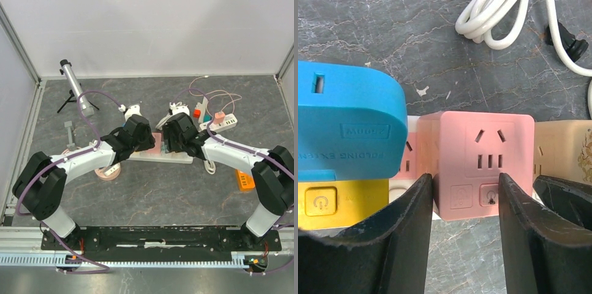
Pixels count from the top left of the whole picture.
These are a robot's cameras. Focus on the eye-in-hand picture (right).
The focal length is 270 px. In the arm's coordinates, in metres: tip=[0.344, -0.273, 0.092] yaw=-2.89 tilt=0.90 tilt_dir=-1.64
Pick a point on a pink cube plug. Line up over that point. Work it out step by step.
Pink cube plug: at (483, 153)
Spot straight below the gripper: (465, 181)
Offset right in the picture ≈ 0.009 m
Offset up in the picture ≈ 0.015 m
Picture right, in the arm's axes = (cos(yaw), sin(yaw)) = (cos(-2.89), sin(-2.89)) = (-0.969, -0.249)
Picture up, in the arm's axes = (-sin(yaw), cos(yaw)) = (0.249, -0.969)
Move = offset right · picture right + offset up · picture up = 0.009 · (-0.969, -0.249) + 0.015 · (0.249, -0.969) = (-0.005, -0.017) m
New position = tip + move = (0.344, -0.273) + (-0.005, -0.017) = (0.339, -0.290) m
Length of the move = √((-0.005)² + (-0.017)²) = 0.018 m
Already lined up (within 0.02 m)? 0.018 < 0.02, so yes
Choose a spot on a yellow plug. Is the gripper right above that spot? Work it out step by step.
Yellow plug: at (315, 199)
Spot straight below the gripper: (465, 181)
Offset right in the picture ≈ -0.073 m
Offset up in the picture ≈ -0.002 m
Picture right, in the arm's axes = (cos(yaw), sin(yaw)) = (cos(-2.89), sin(-2.89)) = (-0.969, -0.249)
Picture up, in the arm's axes = (-sin(yaw), cos(yaw)) = (0.249, -0.969)
Move = offset right · picture right + offset up · picture up = -0.073 · (-0.969, -0.249) + (-0.002) · (0.249, -0.969) = (0.070, 0.020) m
New position = tip + move = (0.344, -0.273) + (0.070, 0.020) = (0.414, -0.253) m
Length of the move = √(0.070² + 0.020²) = 0.073 m
Lined up (within 0.02 m)? 0.073 ≥ 0.02, so no
